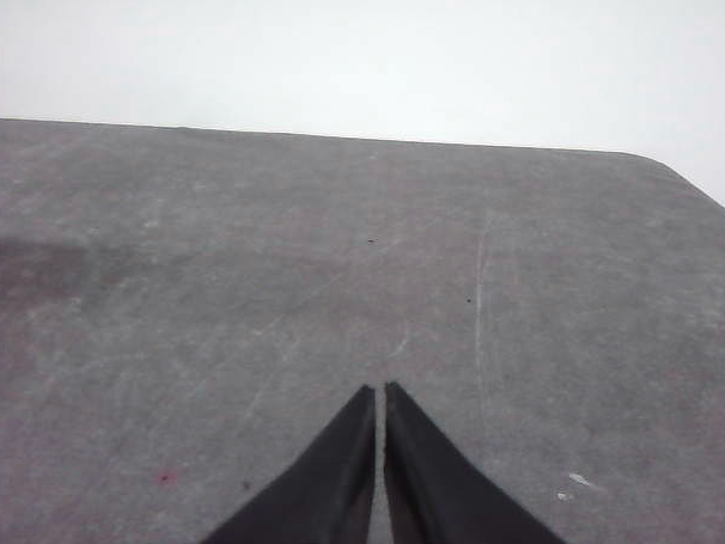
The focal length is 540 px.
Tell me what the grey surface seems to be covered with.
It looks like a matte covering such as felt or another cloth, though it could be some other dull material.
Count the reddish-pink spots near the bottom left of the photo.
There is one small reddish-pink spot there.
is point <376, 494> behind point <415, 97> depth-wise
no
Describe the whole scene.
A worn, mottled grey surface fills most of the view, with faint pale scratches, a few small dark specks and a pale fleck near the bottom right. Behind it is a plain, bright white background. The dark, blurry fingers of a gripper reach in from the bottom edge, and no objects are set out on the surface.
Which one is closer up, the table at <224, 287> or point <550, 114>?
the table at <224, 287>
